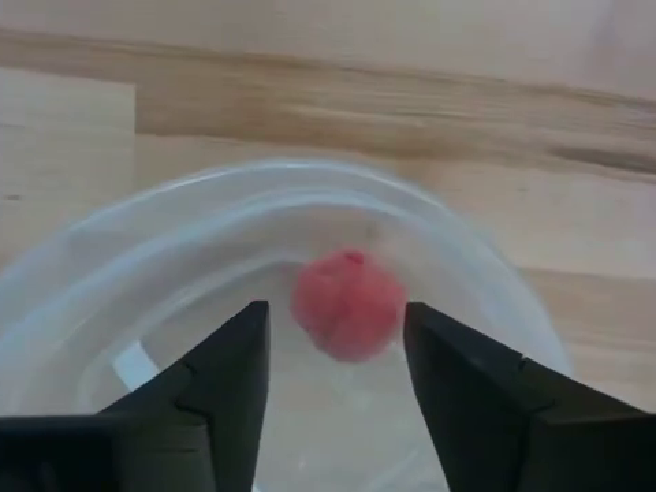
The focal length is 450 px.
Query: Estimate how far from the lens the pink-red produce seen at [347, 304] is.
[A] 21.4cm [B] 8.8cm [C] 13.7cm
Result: [C] 13.7cm
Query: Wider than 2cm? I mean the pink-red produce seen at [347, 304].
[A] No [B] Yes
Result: [B] Yes
